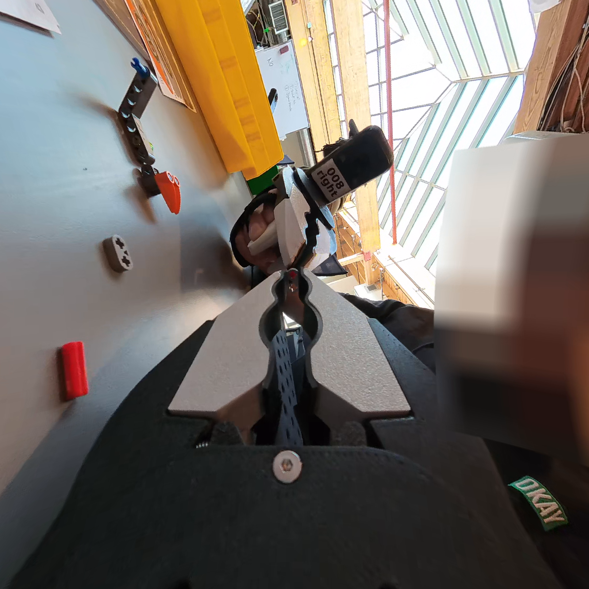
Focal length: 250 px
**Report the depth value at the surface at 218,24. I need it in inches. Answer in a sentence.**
The surface at 218,24 lies at roughly 12.9 inches from the camera.

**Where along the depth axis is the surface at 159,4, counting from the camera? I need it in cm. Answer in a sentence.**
Relative to the camera, the surface at 159,4 sits at a depth of 31.5 centimetres.

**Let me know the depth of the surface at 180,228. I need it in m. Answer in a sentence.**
Measured from the camera, the surface at 180,228 is 0.180 metres away.

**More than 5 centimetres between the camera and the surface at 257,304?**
Yes

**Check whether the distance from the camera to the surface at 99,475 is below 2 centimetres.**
No

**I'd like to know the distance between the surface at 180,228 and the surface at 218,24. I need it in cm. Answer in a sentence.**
The actual distance between the surface at 180,228 and the surface at 218,24 is close to 34.4 centimetres.

